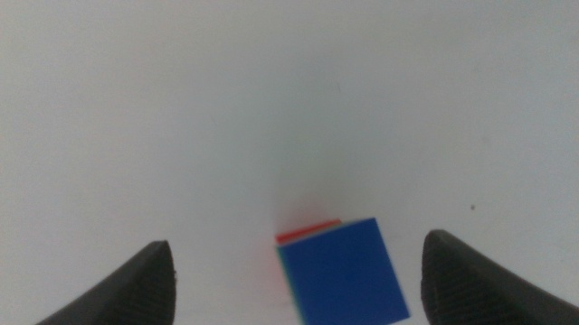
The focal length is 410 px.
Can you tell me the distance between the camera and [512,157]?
1.162ft

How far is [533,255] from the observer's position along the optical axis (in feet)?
1.116

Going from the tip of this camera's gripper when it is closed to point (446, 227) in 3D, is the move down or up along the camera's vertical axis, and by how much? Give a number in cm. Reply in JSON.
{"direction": "down", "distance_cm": 2.4}

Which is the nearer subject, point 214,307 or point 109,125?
point 214,307

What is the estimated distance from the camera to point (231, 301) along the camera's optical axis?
0.328 meters

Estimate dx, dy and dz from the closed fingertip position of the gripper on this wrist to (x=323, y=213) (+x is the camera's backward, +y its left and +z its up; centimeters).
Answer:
(-22.3, -2.1, -1.2)

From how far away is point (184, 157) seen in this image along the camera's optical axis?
347mm

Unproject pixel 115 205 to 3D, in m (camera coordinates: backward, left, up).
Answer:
(-0.340, 0.147, -0.034)

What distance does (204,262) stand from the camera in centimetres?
33.3

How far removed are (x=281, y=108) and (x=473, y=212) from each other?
0.185m

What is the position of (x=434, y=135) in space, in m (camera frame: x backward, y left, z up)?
(-0.356, -0.122, 0.025)

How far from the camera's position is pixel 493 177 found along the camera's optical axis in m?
0.351

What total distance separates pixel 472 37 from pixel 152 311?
1.207 feet

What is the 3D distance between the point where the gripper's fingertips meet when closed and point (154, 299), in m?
0.042

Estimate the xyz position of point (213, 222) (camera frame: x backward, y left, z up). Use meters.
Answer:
(-0.338, 0.066, -0.048)

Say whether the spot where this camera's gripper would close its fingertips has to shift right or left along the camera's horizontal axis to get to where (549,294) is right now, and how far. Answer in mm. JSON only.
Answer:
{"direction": "right", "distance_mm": 46}

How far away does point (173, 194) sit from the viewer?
1.121 feet

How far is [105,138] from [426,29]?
0.979 feet

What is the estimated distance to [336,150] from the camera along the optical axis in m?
0.351

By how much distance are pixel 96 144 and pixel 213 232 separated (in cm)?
12.4

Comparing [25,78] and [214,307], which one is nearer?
[214,307]

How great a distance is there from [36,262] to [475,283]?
0.350m

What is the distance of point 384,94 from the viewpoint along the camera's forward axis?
1.186 feet

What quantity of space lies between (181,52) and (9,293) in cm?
24.3
